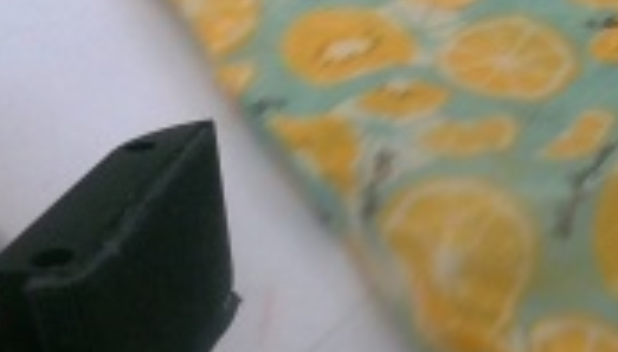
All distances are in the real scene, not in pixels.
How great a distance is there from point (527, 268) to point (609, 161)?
37 millimetres

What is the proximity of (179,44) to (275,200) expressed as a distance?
8.2cm

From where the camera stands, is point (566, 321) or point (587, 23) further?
point (587, 23)

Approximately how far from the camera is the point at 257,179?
0.862 ft

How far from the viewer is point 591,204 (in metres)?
0.198

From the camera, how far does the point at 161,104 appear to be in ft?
0.942

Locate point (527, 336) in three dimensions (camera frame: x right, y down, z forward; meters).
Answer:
(0.058, 0.043, 0.197)

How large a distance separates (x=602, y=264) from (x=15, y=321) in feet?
0.539

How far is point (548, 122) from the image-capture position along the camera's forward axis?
0.772 ft

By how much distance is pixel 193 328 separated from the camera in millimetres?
99

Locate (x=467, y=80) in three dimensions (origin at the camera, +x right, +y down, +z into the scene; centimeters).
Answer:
(5.4, -3.2, 25.9)

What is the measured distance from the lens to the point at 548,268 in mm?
200

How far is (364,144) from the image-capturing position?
231 mm

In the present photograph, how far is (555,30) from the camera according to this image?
0.271 metres

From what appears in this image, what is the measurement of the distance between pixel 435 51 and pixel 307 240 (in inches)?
3.29

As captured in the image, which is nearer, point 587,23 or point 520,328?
point 520,328

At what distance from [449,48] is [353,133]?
6.4 cm

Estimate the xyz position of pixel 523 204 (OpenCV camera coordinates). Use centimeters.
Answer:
(5.7, 0.7, 20.0)

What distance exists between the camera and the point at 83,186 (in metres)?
0.095

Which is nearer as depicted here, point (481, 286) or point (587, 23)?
point (481, 286)
